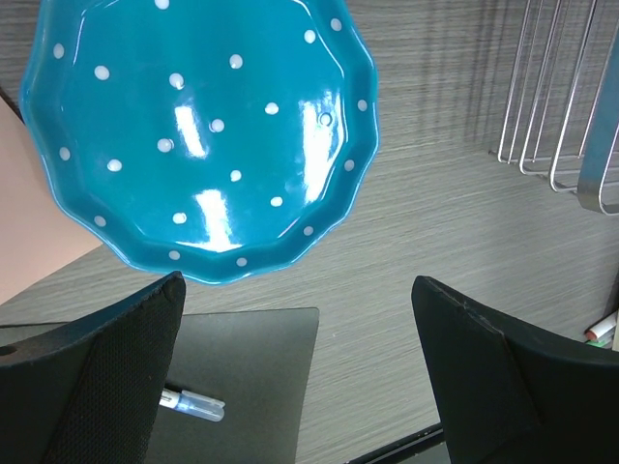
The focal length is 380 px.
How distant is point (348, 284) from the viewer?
12.63 inches

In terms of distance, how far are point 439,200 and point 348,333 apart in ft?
0.465

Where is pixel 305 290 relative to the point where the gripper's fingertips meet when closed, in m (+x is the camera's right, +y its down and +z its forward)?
(-0.001, 0.027, 0.156)

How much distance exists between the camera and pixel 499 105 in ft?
1.033

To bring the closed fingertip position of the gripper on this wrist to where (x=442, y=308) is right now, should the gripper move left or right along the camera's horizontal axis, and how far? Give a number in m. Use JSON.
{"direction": "right", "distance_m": 0.044}

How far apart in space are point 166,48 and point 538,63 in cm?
29.5

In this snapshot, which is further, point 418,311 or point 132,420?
point 418,311

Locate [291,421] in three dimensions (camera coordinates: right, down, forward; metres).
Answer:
(-0.017, 0.174, 0.349)

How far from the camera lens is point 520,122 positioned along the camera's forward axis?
331 mm

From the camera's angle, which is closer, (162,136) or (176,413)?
(162,136)

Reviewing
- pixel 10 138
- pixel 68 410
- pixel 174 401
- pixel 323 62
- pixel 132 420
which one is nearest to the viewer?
pixel 68 410

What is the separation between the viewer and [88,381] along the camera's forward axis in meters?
0.081

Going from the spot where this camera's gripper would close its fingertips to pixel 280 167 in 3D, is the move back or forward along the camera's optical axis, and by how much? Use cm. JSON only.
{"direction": "forward", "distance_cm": 10.1}

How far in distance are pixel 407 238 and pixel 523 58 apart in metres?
0.175

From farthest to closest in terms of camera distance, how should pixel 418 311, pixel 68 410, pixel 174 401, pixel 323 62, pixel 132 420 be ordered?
pixel 174 401
pixel 323 62
pixel 418 311
pixel 132 420
pixel 68 410

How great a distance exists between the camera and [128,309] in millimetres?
102

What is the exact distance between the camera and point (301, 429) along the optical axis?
36.1 centimetres

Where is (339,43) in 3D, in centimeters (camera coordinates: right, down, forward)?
(1.8, -11.7, 23.1)

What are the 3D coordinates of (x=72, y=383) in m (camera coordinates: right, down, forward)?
(-0.048, 0.030, 0.075)

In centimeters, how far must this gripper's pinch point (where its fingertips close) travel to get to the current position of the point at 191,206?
11.8

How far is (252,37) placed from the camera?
218 millimetres

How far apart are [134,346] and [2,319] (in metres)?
0.187

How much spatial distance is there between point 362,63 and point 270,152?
0.261 ft

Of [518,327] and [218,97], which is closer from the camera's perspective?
[518,327]

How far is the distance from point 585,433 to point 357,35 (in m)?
0.223

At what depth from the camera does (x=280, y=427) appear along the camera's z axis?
0.346m

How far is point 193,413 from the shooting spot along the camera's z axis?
0.951ft
